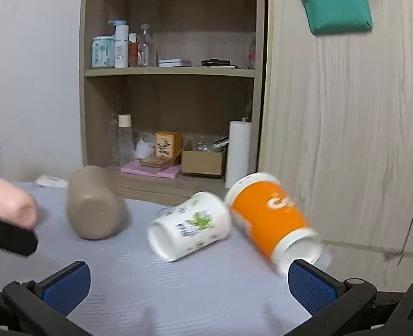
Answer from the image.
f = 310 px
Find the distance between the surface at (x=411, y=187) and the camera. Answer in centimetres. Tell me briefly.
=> The range from the camera to the surface at (x=411, y=187) is 56.9 centimetres.
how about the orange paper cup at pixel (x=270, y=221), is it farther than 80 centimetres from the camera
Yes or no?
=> no
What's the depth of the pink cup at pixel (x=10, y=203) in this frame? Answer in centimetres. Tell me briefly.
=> In this image, the depth of the pink cup at pixel (x=10, y=203) is roughly 35.7 centimetres.
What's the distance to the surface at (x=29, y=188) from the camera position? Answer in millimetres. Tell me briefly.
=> The surface at (x=29, y=188) lies at roughly 522 millimetres from the camera.
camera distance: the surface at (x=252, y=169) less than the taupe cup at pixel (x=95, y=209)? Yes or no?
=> no
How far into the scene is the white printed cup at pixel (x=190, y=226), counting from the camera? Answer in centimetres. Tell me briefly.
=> The distance between the lens and the white printed cup at pixel (x=190, y=226) is 33.8 centimetres.
